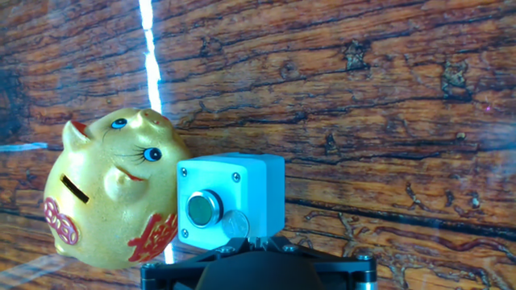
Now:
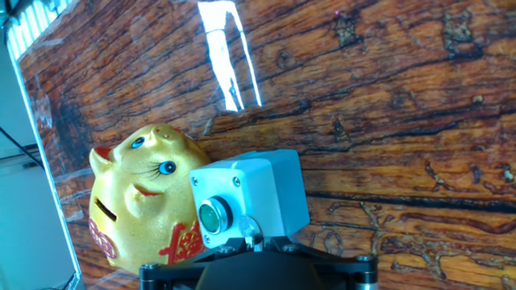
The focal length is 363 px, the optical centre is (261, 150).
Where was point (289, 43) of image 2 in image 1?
[296, 56]
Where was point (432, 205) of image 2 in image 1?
[406, 222]
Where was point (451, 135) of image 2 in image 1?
[434, 163]
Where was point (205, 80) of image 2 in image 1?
[195, 74]
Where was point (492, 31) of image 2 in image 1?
[481, 83]
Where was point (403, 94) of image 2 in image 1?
[397, 121]
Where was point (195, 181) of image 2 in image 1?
[184, 172]
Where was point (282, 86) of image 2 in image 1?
[281, 94]
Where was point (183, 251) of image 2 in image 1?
[151, 244]
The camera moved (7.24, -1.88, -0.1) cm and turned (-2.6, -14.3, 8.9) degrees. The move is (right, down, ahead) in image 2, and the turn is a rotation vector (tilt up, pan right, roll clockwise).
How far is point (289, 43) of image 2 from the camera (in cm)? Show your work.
Same point in image 1: (296, 56)
Lens distortion: small
With the camera's turn undone = (296, 56) rotated by (2.6, 14.3, -8.9) degrees = (375, 21)
Parallax in x = 375 - 289 = 86 px
Pixels from centre = 375 - 261 = 114 px
Depth = (focal length × move right - pixels from centre × move ahead) / parallax = (363 × 7.24 - 114 × (-0.1)) / 86 = (2628.12 - (-11.4)) / 86 = 2639.52 / 86 = 30.7 cm
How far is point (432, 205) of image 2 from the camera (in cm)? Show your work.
Same point in image 1: (406, 222)
Lens distortion: small
With the camera's turn undone = (406, 222) rotated by (2.6, 14.3, -8.9) degrees = (534, 180)
Parallax in x = 534 - 432 = 102 px
Pixels from centre = 534 - 261 = 273 px
Depth = (focal length × move right - pixels from centre × move ahead) / parallax = (363 × 7.24 - 273 × (-0.1)) / 102 = (2628.12 - (-27.3)) / 102 = 2655.42 / 102 = 26.0 cm
